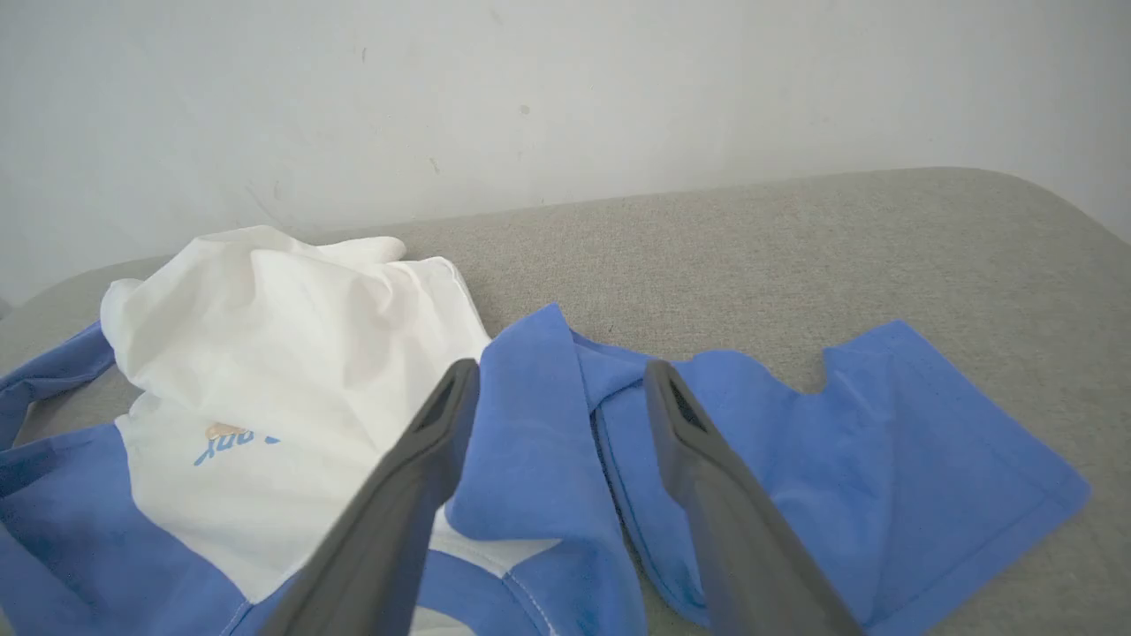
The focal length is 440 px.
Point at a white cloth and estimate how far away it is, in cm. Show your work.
Location: (288, 341)
Endpoints: (137, 506), (365, 238)
Size in the image = √((365 − 137)² + (506 − 238)²) = 352 px
Actual size ≈ 21.5 cm
Depth = focal length × actual size / size in the image = 440 × 21.5 / 352 = 26.9 cm
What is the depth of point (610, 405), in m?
0.195
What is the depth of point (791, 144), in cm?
48.1
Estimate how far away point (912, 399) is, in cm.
19.2
